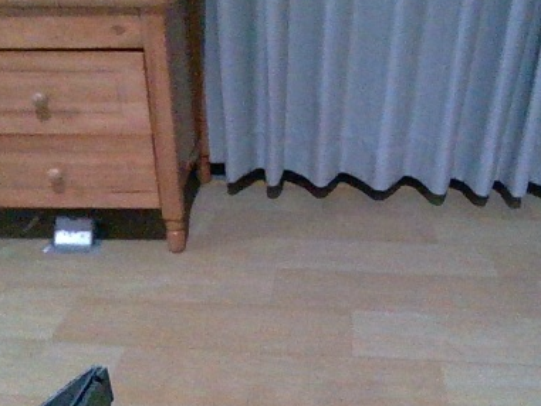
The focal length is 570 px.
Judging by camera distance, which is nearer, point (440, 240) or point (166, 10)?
point (166, 10)

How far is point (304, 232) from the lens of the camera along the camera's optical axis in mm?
1252

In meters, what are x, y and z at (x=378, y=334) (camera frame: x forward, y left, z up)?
(0.943, -0.184, -0.224)

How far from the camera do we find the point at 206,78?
128.6 cm

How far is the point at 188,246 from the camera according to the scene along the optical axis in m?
1.203

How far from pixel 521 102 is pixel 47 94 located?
940mm

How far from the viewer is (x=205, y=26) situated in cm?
122.3

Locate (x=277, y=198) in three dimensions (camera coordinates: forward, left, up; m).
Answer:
(1.410, -0.018, 0.010)

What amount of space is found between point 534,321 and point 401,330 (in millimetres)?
245

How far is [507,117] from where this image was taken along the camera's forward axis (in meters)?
1.214

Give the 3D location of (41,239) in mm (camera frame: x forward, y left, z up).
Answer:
(1234, 493, -80)

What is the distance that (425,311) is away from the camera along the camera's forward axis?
100.0 cm

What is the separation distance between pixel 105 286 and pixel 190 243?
0.213 meters

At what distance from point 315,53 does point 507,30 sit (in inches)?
15.01

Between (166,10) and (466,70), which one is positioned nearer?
(166,10)

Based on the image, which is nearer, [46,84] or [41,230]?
[46,84]

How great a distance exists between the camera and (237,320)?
0.978 meters

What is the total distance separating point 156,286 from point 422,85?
69.2 cm

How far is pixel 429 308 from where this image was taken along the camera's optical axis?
3.297ft

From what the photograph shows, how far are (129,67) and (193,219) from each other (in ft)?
1.400

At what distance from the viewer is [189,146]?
1168 millimetres
